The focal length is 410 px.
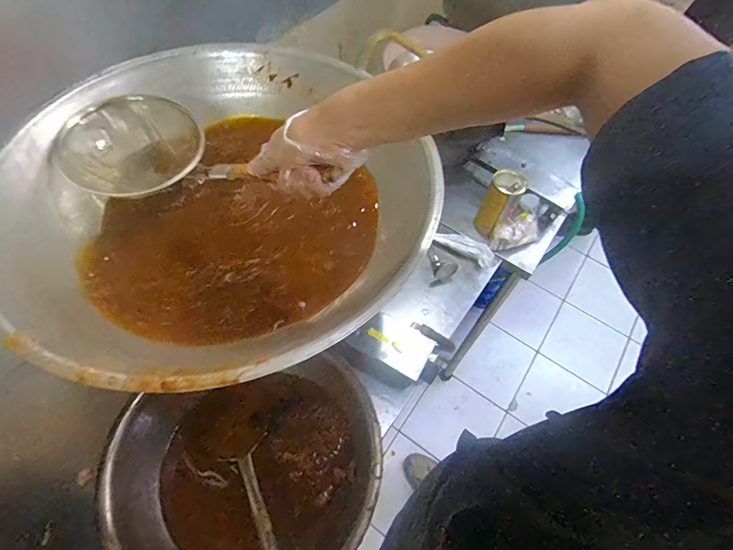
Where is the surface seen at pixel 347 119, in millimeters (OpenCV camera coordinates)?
(-20, -157, 417)

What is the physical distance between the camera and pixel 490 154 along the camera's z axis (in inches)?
39.12

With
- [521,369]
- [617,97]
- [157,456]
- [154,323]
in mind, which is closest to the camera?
[617,97]

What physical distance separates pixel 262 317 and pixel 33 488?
1.549ft

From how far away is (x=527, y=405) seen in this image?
62.34 inches

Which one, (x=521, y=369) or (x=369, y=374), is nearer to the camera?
(x=369, y=374)

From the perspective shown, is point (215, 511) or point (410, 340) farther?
point (410, 340)

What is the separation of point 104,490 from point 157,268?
297 mm

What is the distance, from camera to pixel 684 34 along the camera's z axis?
0.28 metres

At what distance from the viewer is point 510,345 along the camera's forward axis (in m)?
1.69

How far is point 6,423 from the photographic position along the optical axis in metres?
0.66

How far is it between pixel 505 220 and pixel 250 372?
0.65 metres

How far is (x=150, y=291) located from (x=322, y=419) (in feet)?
1.11

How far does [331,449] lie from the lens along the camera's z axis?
0.68m

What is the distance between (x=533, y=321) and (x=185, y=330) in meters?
1.61

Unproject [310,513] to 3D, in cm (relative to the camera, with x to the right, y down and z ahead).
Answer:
(-8.6, 36.4, 63.1)

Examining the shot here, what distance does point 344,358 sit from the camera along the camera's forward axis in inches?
30.21

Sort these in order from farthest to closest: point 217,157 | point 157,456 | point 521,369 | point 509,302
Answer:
point 509,302 → point 521,369 → point 217,157 → point 157,456

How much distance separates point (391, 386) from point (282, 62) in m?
0.61

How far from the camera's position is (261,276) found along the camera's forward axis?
621mm

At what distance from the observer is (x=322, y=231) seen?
0.64m

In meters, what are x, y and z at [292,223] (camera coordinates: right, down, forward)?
(-0.116, -0.080, 0.645)

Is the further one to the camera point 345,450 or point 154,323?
point 345,450
